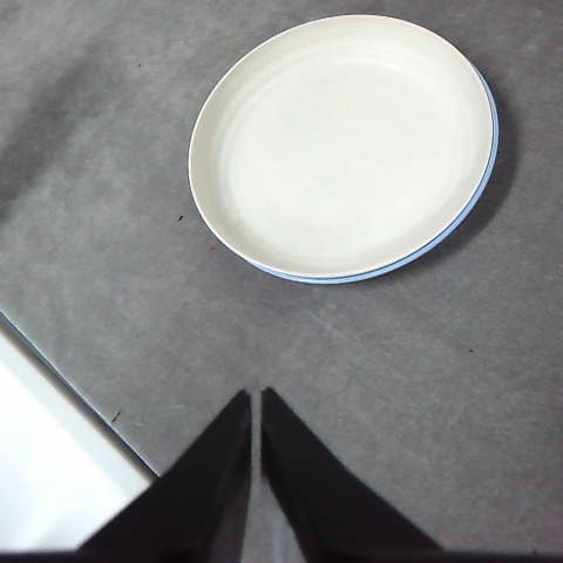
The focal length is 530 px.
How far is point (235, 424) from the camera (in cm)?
10.2
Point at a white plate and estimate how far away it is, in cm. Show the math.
Position in the image: (344, 143)
Endpoints: (238, 252), (447, 43)
Apparent size = sqrt((447 - 238)**2 + (252 - 43)**2) = 296 px
Real size ~ 19.6 cm
Distance = focal length * real size / apparent size = 530 * 19.6 / 296 = 35.1 cm
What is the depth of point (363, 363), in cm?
32.7
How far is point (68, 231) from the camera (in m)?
0.457
